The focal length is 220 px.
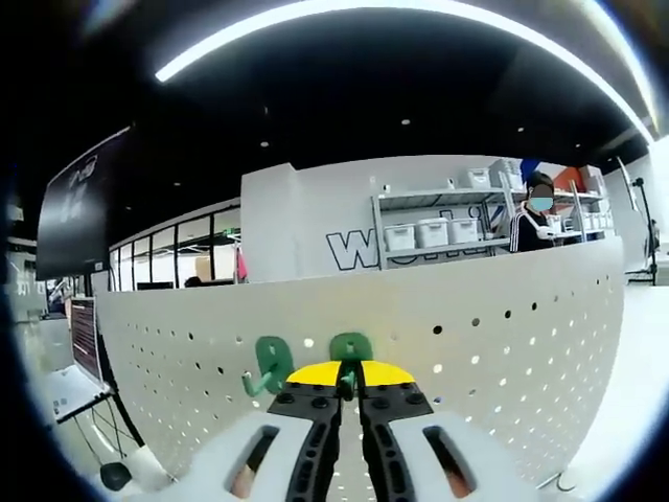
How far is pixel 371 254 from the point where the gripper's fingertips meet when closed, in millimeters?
2478

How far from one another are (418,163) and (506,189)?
3.940 ft

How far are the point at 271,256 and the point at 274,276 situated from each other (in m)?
0.241

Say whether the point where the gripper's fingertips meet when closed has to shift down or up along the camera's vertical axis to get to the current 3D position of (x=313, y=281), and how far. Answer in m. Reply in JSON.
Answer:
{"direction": "up", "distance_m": 0.041}

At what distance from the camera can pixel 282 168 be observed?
2653 mm

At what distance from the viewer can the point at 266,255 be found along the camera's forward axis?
254.5cm

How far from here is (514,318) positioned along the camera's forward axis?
0.362 ft

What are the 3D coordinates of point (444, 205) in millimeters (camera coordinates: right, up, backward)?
(1187, 632, -2474)

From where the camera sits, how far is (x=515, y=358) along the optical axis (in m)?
0.108

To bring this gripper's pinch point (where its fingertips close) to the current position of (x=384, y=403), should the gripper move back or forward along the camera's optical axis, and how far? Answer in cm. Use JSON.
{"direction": "back", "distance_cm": 6.0}

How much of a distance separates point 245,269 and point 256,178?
1216 mm

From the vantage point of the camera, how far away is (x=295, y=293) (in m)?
0.125

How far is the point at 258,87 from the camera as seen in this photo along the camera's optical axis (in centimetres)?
149.7

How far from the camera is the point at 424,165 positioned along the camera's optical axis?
8.523ft

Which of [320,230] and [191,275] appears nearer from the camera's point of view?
[320,230]

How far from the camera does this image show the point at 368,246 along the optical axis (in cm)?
259.9

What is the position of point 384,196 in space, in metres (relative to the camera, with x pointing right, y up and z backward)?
(0.353, 0.591, -2.066)

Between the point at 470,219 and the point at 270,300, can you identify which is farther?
the point at 470,219

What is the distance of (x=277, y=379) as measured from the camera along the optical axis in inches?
4.84

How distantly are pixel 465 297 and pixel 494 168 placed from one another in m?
2.738

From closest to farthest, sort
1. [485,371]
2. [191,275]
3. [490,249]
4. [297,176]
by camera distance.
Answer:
1. [485,371]
2. [490,249]
3. [297,176]
4. [191,275]

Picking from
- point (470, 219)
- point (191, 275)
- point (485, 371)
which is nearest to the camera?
point (485, 371)

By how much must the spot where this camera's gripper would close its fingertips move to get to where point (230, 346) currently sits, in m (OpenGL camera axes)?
(-0.092, -0.006, 0.000)

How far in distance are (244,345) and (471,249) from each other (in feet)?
9.168

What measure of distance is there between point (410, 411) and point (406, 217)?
8.672 ft

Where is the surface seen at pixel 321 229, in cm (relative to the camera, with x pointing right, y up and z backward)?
(-31.6, 33.4, -264.9)

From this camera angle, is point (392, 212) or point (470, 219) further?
point (392, 212)
